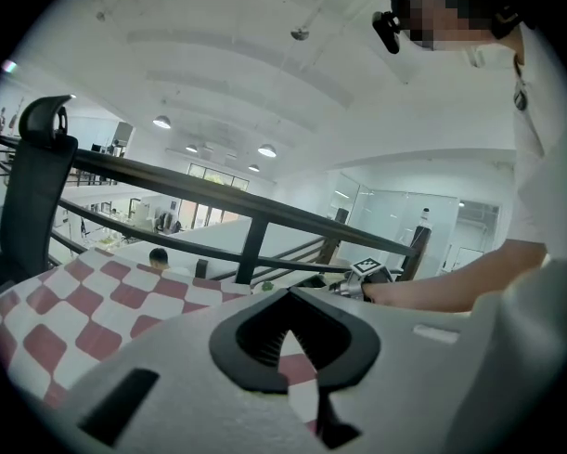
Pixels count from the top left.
quick q: the surface at column 217, row 231 farther from cam than the surface at column 270, row 150?
[A] No
[B] Yes
[A] No

How far away does the surface at column 372, row 130 sit from the point where this was shot?
[A] 1.91 m
[B] 6.94 m
[C] 3.64 m
[D] 1.00 m
[A] 1.91 m

Hey, which is nearer the camera, the surface at column 335, row 235 or the surface at column 396, row 188?
[A] the surface at column 335, row 235
[B] the surface at column 396, row 188
[A] the surface at column 335, row 235

how far away is the surface at column 221, row 202 from the camera in this shot
[A] 1.04 m
[B] 0.27 m
[C] 0.67 m
[D] 0.43 m
[D] 0.43 m

